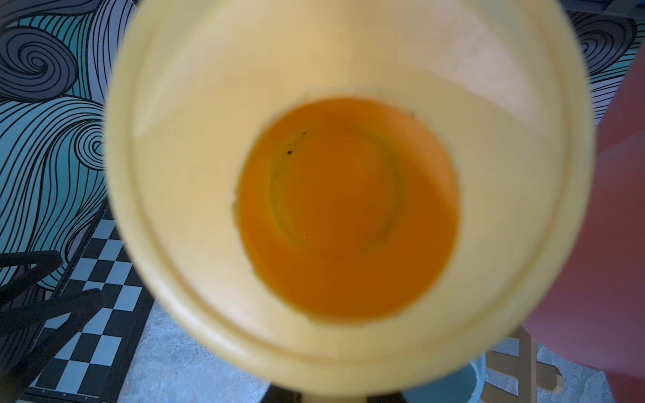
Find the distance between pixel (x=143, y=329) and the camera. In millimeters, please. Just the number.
380

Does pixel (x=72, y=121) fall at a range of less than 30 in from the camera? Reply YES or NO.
YES

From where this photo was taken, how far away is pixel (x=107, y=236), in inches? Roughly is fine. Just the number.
17

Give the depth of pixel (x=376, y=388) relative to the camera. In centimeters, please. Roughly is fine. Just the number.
5

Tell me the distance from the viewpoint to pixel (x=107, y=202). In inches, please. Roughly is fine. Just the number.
18

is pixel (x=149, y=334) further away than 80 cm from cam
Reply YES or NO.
NO

